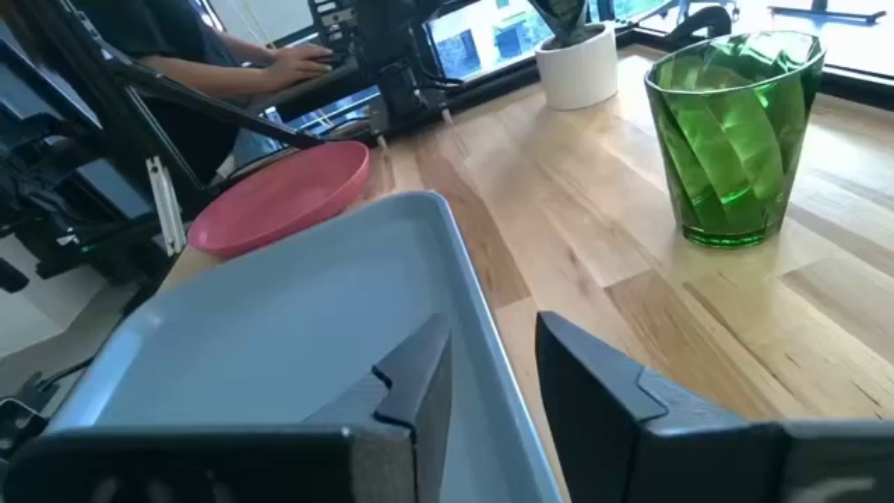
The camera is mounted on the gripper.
the tray seen at 274,329 less than 19 centimetres from the end effector fingertips
No
